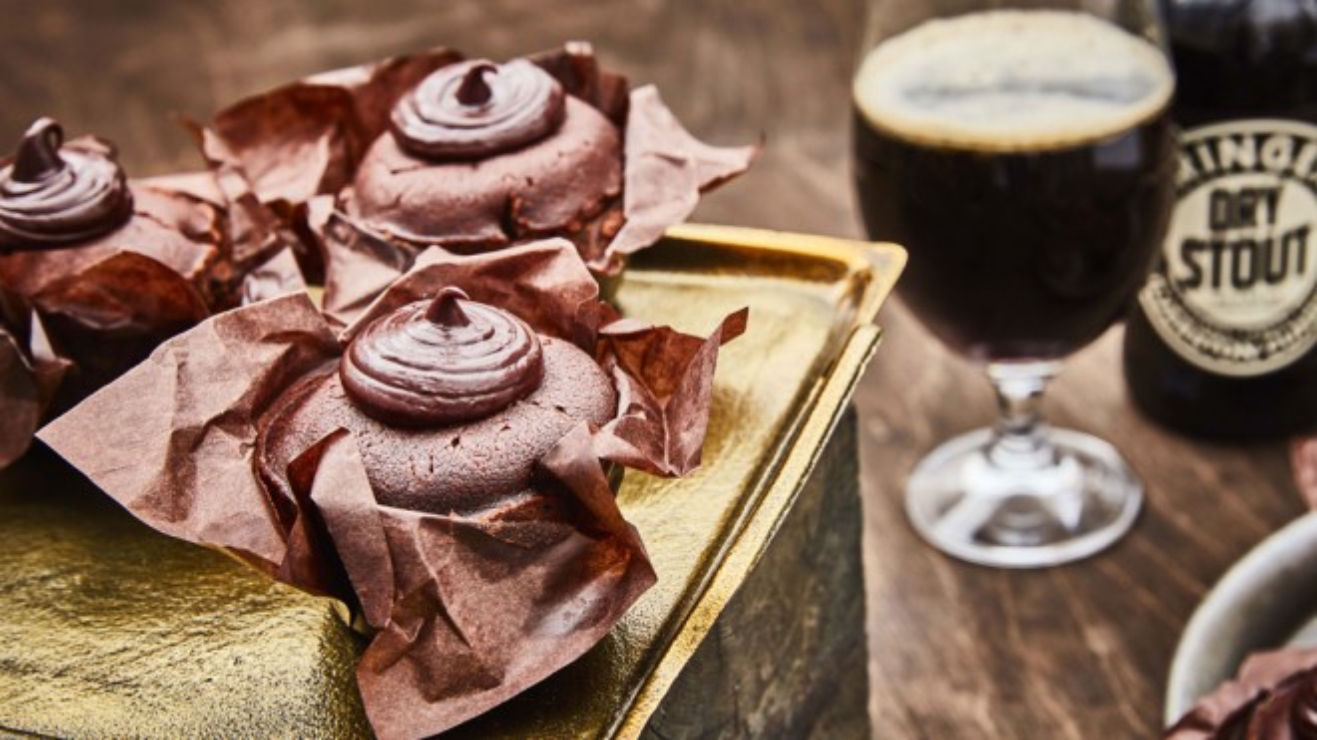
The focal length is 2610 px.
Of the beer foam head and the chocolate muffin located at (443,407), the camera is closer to the chocolate muffin.
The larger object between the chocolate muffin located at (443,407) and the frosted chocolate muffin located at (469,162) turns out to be the frosted chocolate muffin.
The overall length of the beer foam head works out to nine centimetres.
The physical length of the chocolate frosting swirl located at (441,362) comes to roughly four centimetres.
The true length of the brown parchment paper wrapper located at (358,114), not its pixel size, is twelve centimetres.
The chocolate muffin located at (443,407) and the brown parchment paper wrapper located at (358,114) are fifteen centimetres apart.
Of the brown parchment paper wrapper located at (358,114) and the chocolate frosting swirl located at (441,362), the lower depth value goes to the chocolate frosting swirl.
